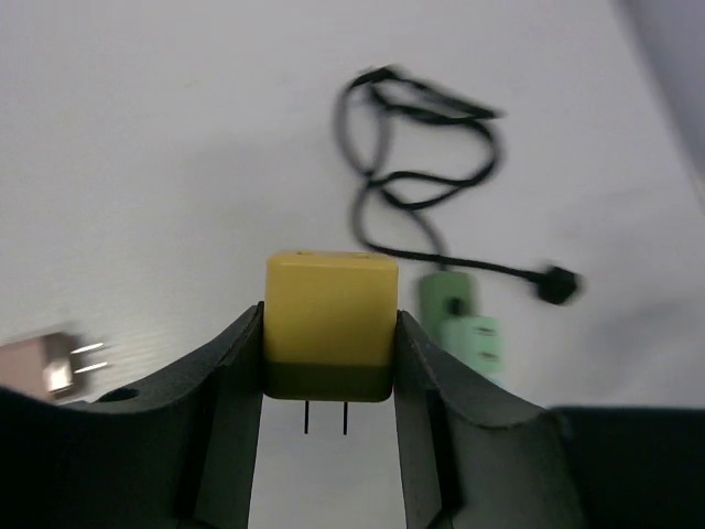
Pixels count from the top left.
[INFO] estimated depth of point (300, 181) (cm): 37.1
[INFO] camera proximity point (304, 365) vs point (458, 488): point (458, 488)
[INFO] estimated depth of point (285, 451) (cm): 31.9
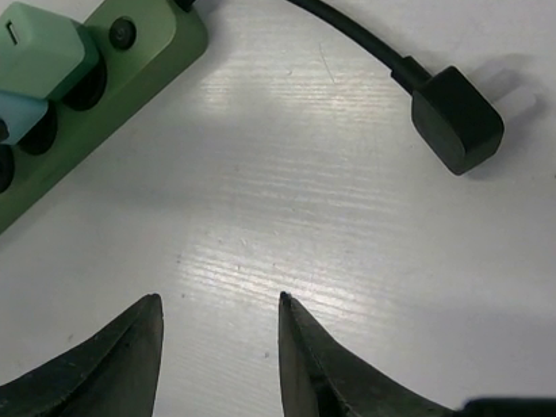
[INFO] estimated depth of point (283, 99) (cm): 27.2
[INFO] camera proximity point (273, 213) vs point (107, 163): point (273, 213)
[INFO] estimated depth of point (520, 359) (cm): 23.5
